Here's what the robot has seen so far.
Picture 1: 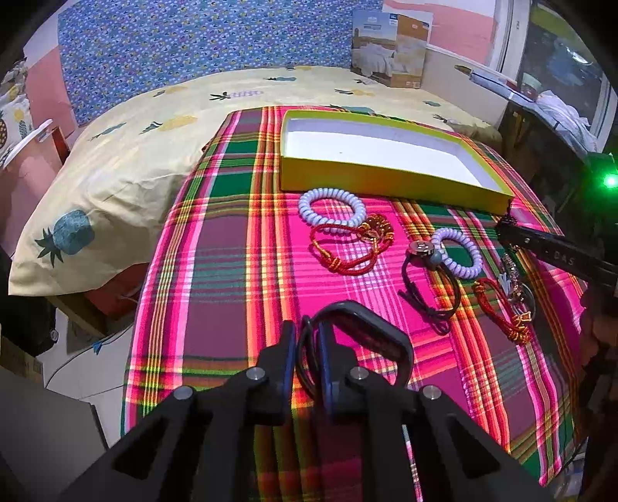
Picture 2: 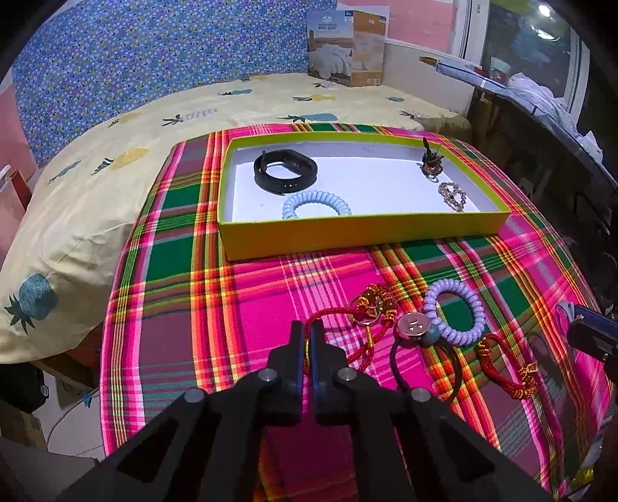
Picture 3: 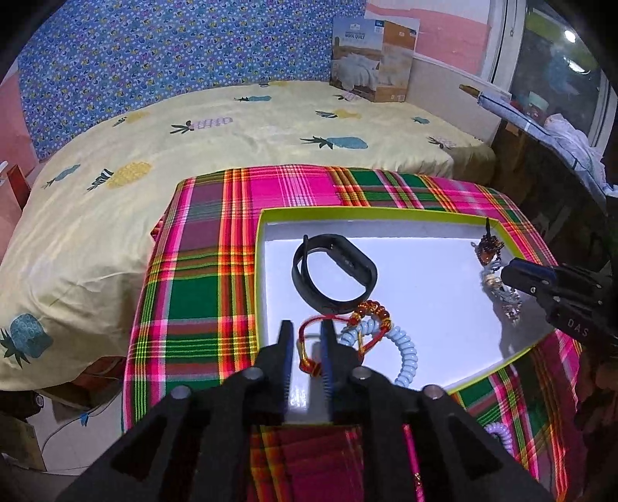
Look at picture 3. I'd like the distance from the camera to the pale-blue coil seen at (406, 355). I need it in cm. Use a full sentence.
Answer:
The pale-blue coil seen at (406, 355) is at a depth of 14.0 centimetres.
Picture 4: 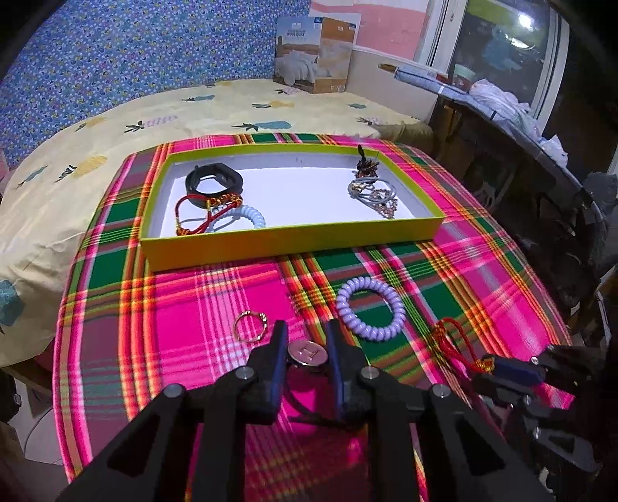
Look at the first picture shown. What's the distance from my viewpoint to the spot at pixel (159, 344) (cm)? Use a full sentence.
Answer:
The estimated depth of the spot at pixel (159, 344) from the camera is 11.3 centimetres.
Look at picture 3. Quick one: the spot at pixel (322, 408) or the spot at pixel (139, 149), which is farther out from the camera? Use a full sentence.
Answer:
Comparing the spot at pixel (322, 408) and the spot at pixel (139, 149), the more distant object is the spot at pixel (139, 149).
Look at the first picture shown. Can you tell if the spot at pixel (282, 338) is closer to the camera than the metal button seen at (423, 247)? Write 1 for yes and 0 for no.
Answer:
1
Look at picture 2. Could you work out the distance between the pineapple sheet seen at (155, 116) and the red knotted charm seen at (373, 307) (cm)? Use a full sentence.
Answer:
In the real scene, the pineapple sheet seen at (155, 116) and the red knotted charm seen at (373, 307) are separated by 102.7 centimetres, point to point.
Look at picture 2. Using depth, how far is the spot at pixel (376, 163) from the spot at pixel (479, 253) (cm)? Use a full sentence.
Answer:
From the spot at pixel (376, 163) to the spot at pixel (479, 253) it is 15.9 centimetres.
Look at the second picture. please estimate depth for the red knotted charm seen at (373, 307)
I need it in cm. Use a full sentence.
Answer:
The red knotted charm seen at (373, 307) appears at a camera distance of 14.1 centimetres.
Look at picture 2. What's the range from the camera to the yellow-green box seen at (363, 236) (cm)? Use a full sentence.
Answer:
As far as I can tell, the yellow-green box seen at (363, 236) is 16.1 centimetres from the camera.
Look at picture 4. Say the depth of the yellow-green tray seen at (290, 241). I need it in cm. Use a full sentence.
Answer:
The camera is separated from the yellow-green tray seen at (290, 241) by 17.4 centimetres.
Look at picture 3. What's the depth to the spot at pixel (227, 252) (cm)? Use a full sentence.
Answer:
In camera coordinates, the spot at pixel (227, 252) has a depth of 18.5 centimetres.
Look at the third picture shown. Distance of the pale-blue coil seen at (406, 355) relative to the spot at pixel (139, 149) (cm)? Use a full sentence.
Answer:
The Euclidean distance from the spot at pixel (139, 149) to the pale-blue coil seen at (406, 355) measures 71.6 centimetres.
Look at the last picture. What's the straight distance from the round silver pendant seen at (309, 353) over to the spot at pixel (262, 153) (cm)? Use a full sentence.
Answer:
The estimated distance from the spot at pixel (262, 153) to the round silver pendant seen at (309, 353) is 23.9 centimetres.
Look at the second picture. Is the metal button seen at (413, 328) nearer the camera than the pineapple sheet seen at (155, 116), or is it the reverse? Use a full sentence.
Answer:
Comparing the metal button seen at (413, 328) and the pineapple sheet seen at (155, 116), the smaller distance from the camera belongs to the metal button.
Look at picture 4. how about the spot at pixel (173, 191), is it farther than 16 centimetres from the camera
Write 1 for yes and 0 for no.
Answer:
1
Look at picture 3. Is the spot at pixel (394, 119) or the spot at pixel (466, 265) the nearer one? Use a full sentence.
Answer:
Of the spot at pixel (394, 119) and the spot at pixel (466, 265), nearest the camera position is the spot at pixel (466, 265).
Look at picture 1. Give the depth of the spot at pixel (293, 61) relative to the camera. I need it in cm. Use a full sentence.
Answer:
The range from the camera to the spot at pixel (293, 61) is 103.0 centimetres.
